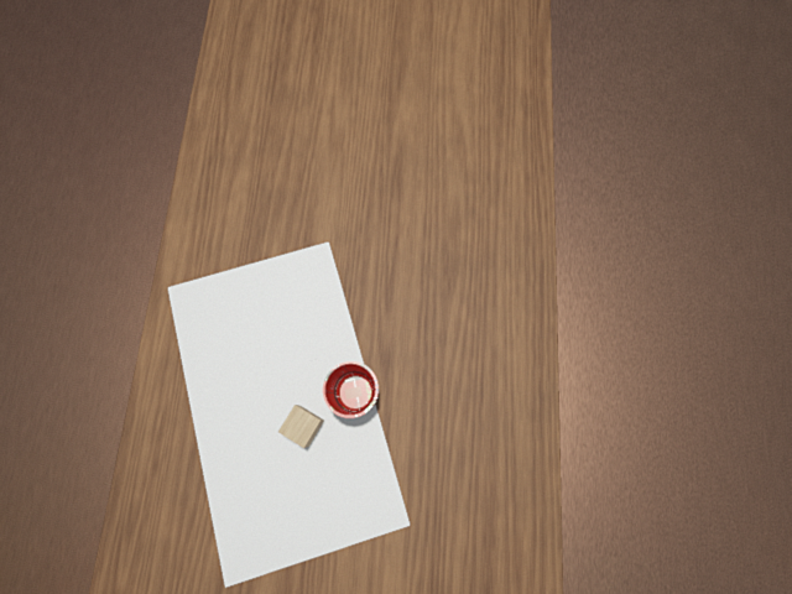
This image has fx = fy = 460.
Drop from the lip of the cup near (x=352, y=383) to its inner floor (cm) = 8.8 cm
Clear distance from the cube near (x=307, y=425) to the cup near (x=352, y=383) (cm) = 2.6 cm
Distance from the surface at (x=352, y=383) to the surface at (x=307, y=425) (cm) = 9.4 cm
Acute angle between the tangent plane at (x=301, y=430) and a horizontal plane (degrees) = 0 degrees
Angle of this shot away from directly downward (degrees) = 14 degrees
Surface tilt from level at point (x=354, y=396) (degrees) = 0 degrees
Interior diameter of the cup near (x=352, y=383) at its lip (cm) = 6.8 cm
